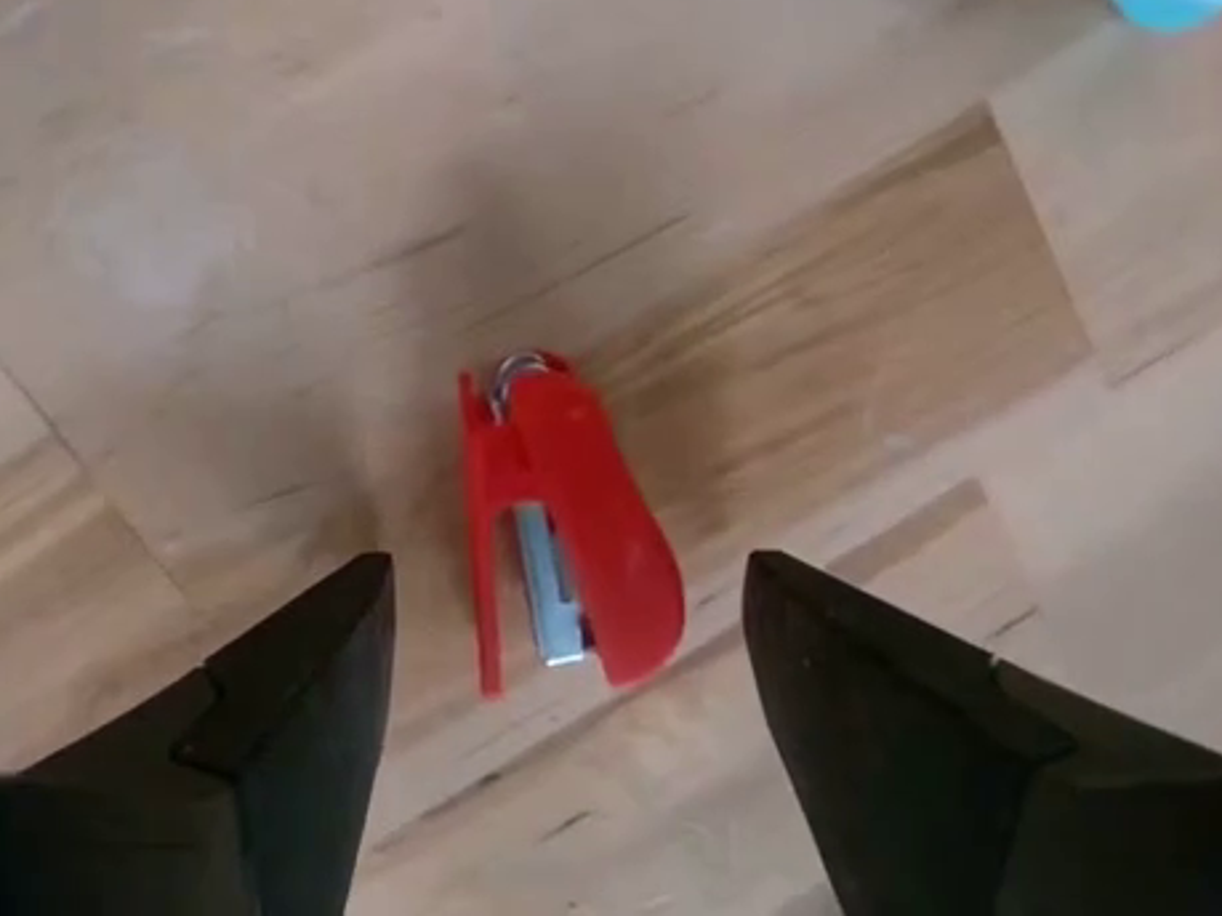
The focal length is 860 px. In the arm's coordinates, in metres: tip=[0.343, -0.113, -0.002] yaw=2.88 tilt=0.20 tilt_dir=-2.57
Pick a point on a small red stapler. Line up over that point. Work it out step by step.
Small red stapler: at (565, 523)
Going straight down, the gripper lands at: (583, 584)
Error right in the image: about -0.005 m
Error up in the image: about 0.012 m
Image right, in the arm's axes = (cos(yaw), sin(yaw)) = (cos(2.88), sin(2.88)) = (-0.966, 0.259)
Image up, in the arm's axes = (-sin(yaw), cos(yaw)) = (-0.259, -0.966)
Move = error right * image right + error up * image up = -0.005 * (-0.966, 0.259) + 0.012 * (-0.259, -0.966) = (0.002, -0.013) m
Goal = tip + move = (0.343, -0.113) + (0.002, -0.013) = (0.345, -0.126) m
Distance to move = sqrt(0.002^2 + (-0.013)^2) = 0.013 m
Lined up already (within 0.02 m)? 0.013 < 0.02, so yes
